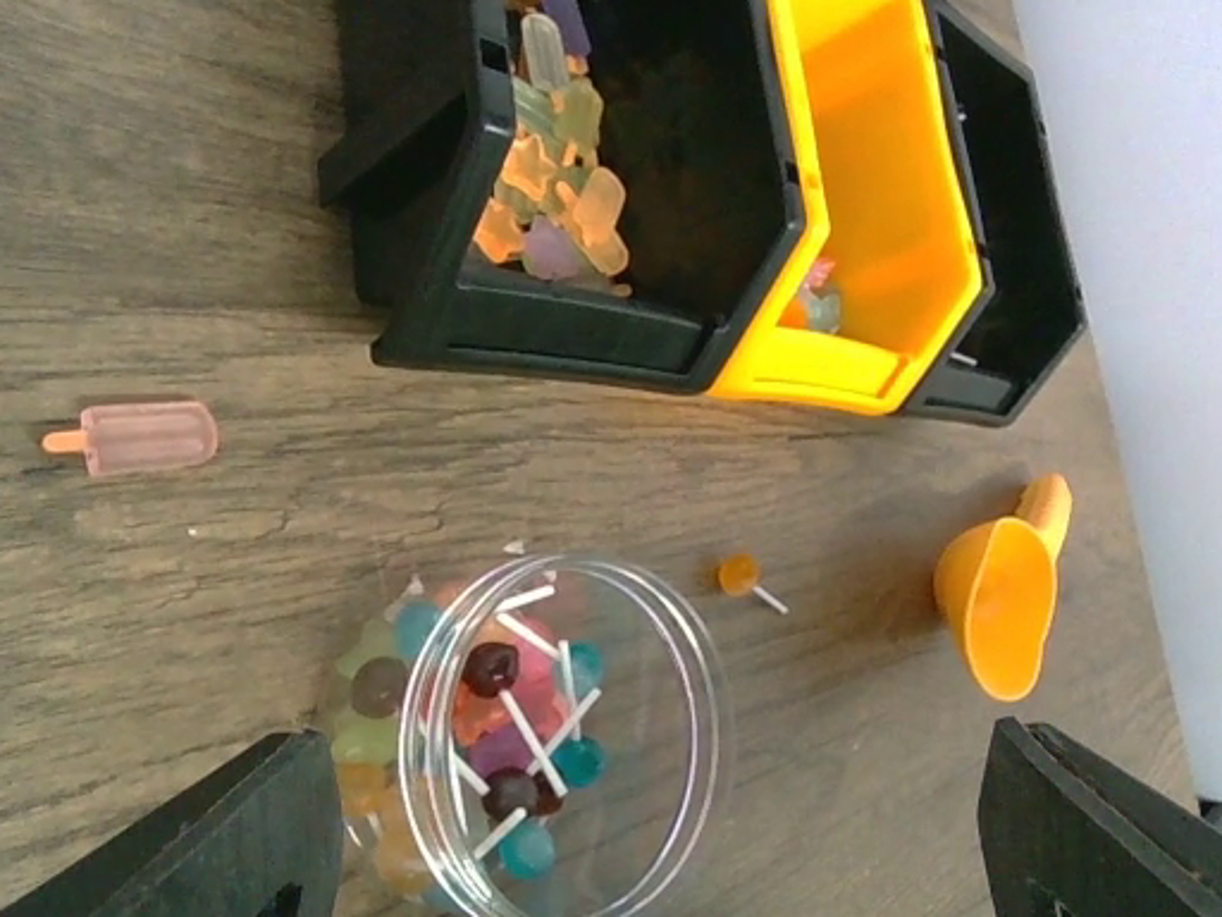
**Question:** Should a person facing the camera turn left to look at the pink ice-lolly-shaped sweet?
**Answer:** no

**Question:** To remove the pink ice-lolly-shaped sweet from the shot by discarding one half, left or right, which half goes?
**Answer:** left

